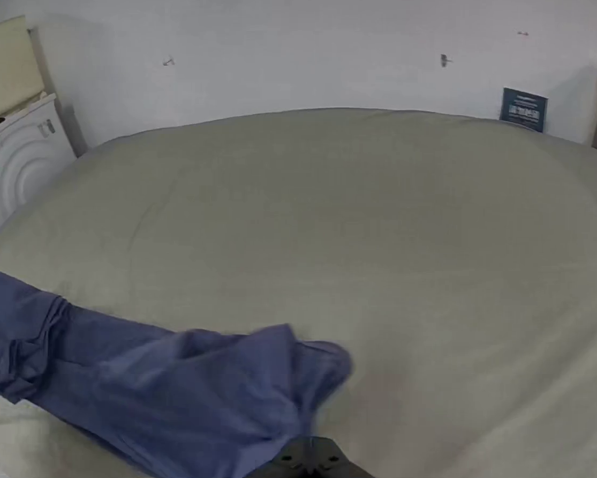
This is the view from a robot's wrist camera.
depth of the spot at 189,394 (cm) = 20
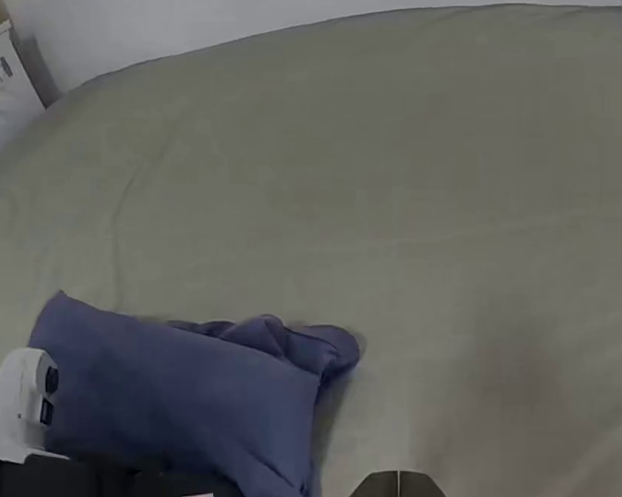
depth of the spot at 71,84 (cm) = 139
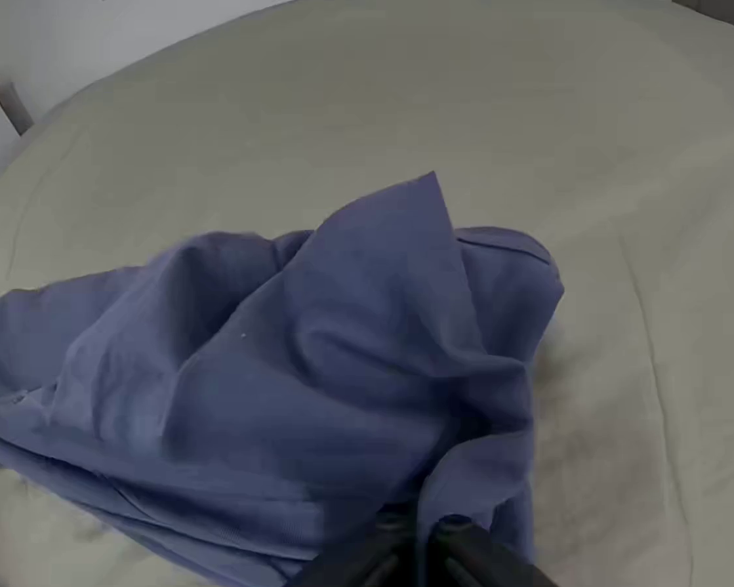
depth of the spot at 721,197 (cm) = 15
